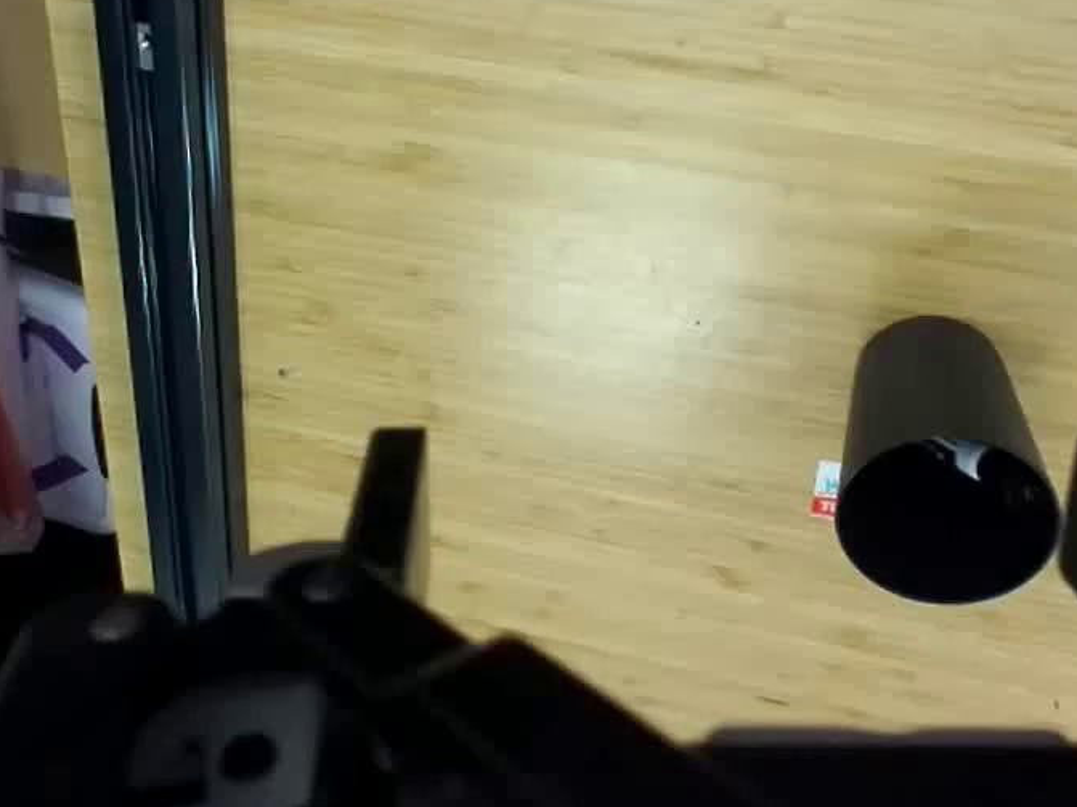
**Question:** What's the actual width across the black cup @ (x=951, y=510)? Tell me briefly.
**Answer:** Something like 0.09m.

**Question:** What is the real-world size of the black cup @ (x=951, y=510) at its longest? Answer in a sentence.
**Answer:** I'd guess 0.13m.

